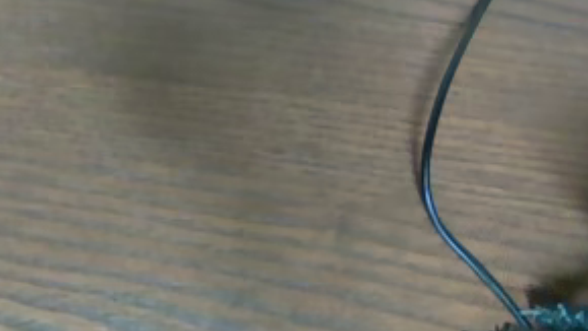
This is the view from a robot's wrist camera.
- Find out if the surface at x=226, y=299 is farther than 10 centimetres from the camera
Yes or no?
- yes
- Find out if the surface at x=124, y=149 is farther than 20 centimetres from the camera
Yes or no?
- yes
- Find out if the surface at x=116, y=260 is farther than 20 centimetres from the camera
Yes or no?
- yes
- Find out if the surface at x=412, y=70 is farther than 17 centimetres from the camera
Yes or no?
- yes
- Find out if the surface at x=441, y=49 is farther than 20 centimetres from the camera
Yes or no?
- yes
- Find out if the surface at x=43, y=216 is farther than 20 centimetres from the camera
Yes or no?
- yes
